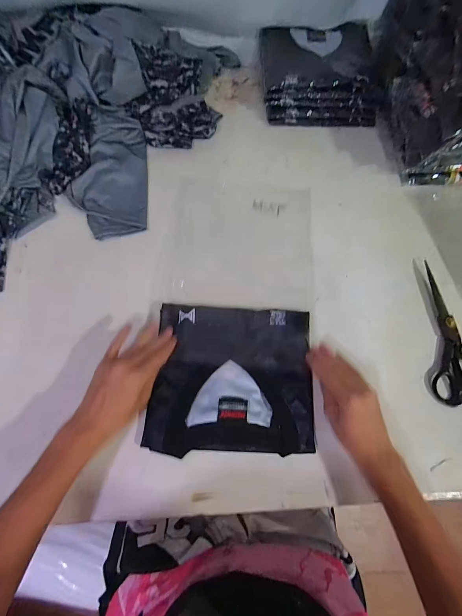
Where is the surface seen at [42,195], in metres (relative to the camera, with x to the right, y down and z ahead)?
(-0.346, -0.207, 0.534)

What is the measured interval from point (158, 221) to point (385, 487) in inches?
20.42

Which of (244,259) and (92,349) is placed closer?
(92,349)

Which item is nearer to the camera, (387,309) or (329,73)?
(387,309)

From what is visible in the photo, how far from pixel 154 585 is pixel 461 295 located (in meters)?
0.64

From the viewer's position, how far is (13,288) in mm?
476

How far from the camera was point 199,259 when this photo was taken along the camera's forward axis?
515 millimetres

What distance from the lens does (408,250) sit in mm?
536

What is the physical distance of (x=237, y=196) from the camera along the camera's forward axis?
55.8 cm

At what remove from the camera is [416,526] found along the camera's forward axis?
31.8cm

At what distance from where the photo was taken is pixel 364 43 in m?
0.64

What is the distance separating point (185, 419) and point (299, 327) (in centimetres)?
21.4

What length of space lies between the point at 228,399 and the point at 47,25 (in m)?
0.76

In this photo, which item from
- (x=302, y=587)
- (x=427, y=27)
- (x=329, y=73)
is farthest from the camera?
(x=329, y=73)

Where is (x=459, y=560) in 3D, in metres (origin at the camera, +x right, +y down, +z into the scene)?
(0.247, 0.272, 0.313)

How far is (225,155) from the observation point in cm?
60.1

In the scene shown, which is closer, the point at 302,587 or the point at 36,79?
the point at 302,587

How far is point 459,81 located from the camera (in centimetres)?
43.6

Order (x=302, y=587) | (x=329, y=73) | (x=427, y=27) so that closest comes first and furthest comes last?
1. (x=302, y=587)
2. (x=427, y=27)
3. (x=329, y=73)

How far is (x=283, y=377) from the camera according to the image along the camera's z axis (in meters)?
0.42

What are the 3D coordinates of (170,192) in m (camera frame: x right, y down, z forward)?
(-0.116, -0.221, 0.556)

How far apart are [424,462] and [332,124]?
2.174 ft

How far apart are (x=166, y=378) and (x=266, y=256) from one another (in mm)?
271
